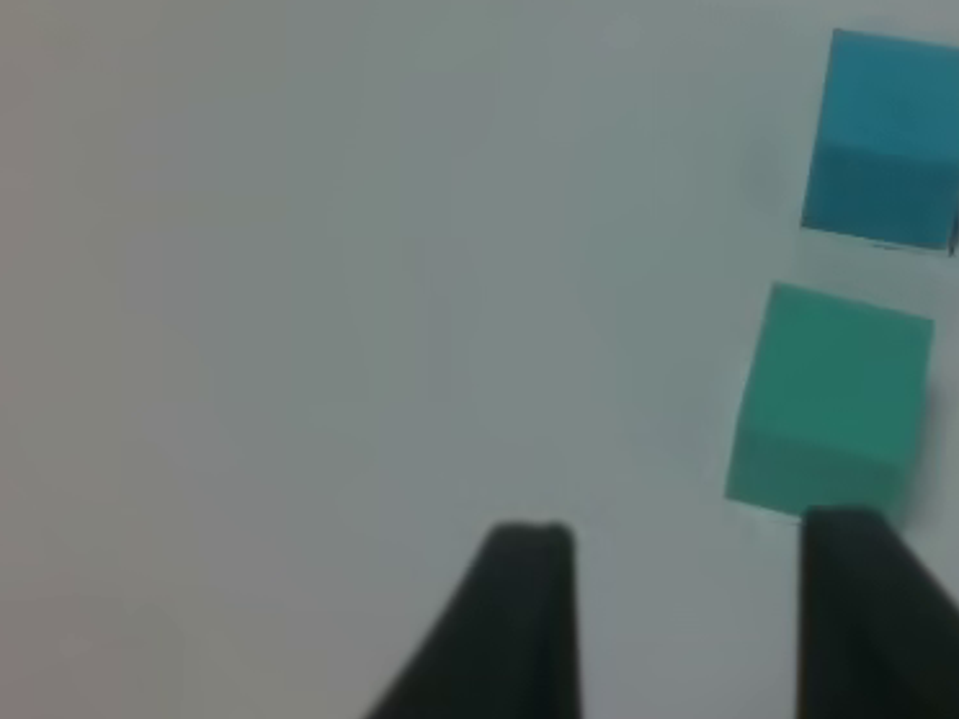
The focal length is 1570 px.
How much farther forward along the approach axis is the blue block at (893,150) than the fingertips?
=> 26.1 centimetres.
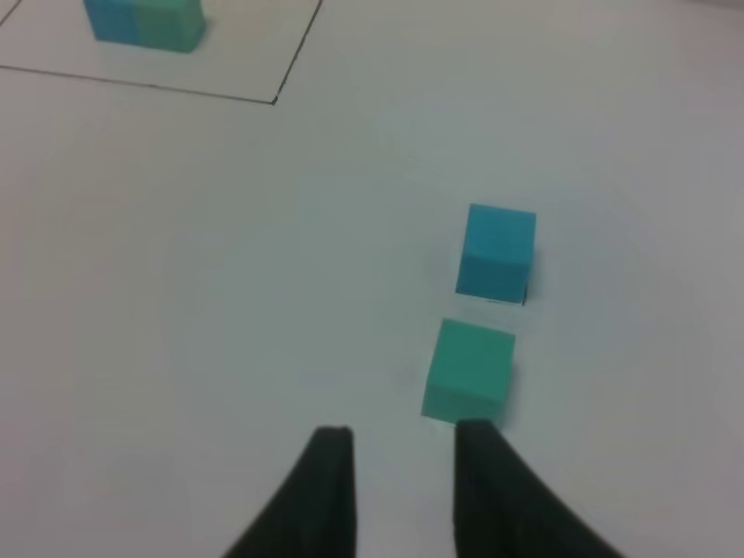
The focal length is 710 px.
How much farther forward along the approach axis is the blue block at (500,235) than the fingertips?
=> 27.4 centimetres.
